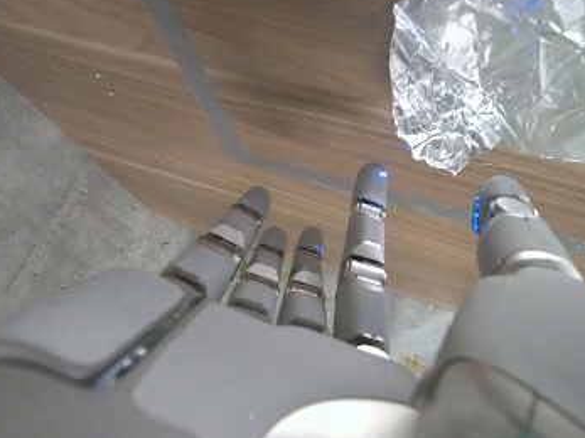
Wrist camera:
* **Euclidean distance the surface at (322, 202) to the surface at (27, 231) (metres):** 0.312
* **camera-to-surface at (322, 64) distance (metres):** 0.198
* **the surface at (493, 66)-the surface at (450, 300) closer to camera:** surface at (493, 66)
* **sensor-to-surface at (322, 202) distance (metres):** 0.339
